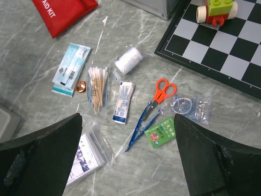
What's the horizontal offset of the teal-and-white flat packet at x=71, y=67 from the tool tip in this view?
Left: 136 millimetres.
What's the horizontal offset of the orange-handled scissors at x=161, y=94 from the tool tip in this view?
Right: 58 millimetres.
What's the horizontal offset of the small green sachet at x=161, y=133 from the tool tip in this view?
Right: 54 millimetres.
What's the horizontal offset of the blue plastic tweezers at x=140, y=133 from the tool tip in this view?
Right: 19 millimetres.
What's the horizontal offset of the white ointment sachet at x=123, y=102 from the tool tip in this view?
Left: 15 millimetres.
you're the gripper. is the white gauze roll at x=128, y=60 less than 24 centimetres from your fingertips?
Yes.
